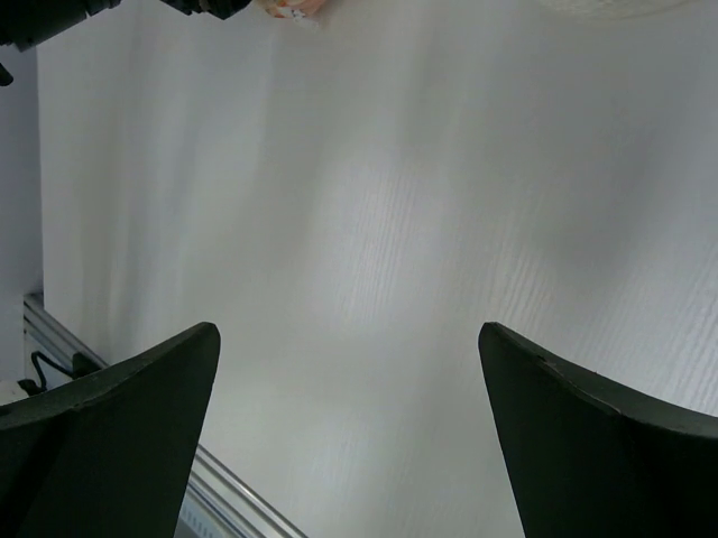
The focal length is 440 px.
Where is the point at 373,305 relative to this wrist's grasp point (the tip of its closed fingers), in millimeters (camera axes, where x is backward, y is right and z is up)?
(-217, 6, -5)

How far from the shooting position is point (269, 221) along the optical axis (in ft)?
1.367

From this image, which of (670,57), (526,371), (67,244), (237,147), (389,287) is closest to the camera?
(526,371)

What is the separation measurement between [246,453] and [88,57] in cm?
53.1

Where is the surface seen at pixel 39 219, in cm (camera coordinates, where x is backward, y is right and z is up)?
(-74.2, -57.0, 9.6)

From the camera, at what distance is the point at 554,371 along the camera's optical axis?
103 millimetres

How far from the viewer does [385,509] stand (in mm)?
395

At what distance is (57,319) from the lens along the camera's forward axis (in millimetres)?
741

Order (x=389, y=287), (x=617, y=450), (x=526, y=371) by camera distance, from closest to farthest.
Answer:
1. (x=617, y=450)
2. (x=526, y=371)
3. (x=389, y=287)

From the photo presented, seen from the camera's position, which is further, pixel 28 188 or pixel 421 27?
pixel 28 188

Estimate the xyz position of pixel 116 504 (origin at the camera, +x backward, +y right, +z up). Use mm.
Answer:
(-85, -50, -45)

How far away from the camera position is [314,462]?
1.430 feet

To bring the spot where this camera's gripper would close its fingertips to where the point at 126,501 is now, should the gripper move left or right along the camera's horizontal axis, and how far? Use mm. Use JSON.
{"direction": "left", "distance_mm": 46}

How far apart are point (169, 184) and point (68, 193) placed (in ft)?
0.868

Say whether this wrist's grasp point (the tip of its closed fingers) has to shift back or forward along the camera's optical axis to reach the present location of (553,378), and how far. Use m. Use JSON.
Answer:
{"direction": "back", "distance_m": 0.050}

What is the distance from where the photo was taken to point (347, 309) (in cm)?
38.2

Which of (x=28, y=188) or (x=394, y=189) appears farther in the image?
(x=28, y=188)

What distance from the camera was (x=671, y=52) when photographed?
0.235m

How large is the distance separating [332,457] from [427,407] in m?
0.127

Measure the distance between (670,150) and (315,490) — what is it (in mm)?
409

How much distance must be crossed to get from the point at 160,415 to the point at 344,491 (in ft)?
1.180

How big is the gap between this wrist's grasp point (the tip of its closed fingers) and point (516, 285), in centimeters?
18.0

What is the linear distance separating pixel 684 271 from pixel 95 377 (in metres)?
0.277

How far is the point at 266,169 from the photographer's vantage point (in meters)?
0.409

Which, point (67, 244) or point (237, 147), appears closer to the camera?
point (237, 147)

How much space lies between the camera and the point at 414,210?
1.089ft

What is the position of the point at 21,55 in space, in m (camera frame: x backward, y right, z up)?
(-0.623, -0.507, 0.317)
